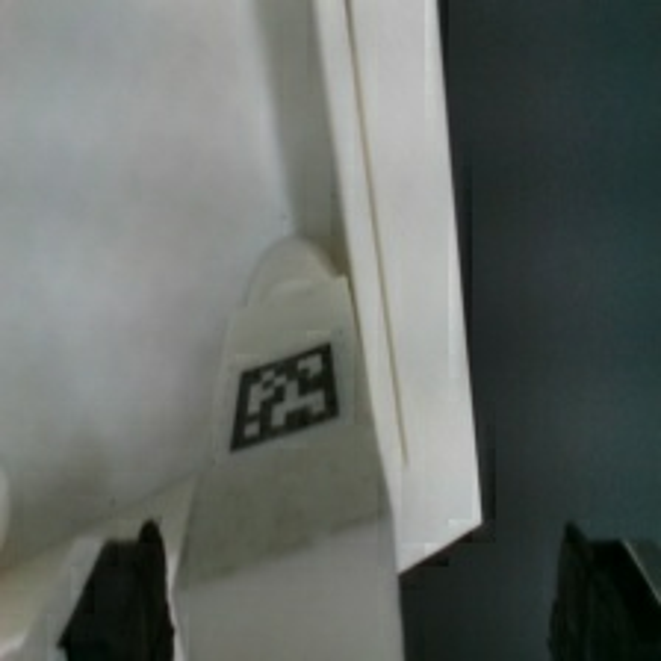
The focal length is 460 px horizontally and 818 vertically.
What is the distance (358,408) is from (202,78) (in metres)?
0.08

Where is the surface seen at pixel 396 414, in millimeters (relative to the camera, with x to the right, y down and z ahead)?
(18, 15, 137)

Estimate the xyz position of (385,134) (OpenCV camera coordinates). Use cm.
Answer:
(1.3, -2.8, 12.0)

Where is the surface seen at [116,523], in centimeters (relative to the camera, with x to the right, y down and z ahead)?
(-7.4, 3.8, 15.8)

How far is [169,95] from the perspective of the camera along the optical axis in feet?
0.45

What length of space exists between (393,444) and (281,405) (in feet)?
0.18

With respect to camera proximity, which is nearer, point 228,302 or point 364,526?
point 364,526

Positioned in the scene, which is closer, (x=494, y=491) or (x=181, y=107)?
(x=181, y=107)

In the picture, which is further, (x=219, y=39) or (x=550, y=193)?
(x=550, y=193)

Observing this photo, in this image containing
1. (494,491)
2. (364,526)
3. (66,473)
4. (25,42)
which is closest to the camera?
(364,526)

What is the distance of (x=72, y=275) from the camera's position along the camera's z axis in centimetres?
14.4

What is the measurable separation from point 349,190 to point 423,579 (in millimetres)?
102

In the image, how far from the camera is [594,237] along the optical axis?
0.16m

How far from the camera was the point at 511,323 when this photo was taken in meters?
0.17

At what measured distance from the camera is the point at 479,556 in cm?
18.4

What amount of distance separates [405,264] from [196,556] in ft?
0.25

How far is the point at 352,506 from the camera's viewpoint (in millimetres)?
69

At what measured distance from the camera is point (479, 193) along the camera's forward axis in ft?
0.51

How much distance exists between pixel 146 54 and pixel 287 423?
8.6cm

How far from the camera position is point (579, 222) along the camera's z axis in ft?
0.53

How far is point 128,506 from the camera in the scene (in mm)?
161

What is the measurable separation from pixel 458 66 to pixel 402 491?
0.251 feet

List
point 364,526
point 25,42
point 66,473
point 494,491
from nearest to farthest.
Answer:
point 364,526 < point 25,42 < point 66,473 < point 494,491
